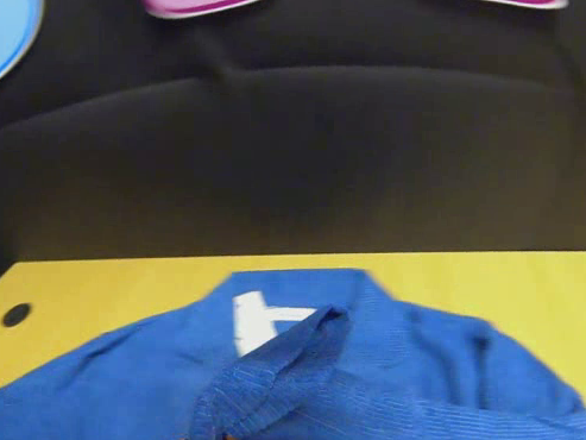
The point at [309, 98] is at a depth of 33.4 centimetres.
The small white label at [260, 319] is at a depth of 34.3 centimetres.
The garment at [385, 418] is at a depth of 20.6 centimetres.
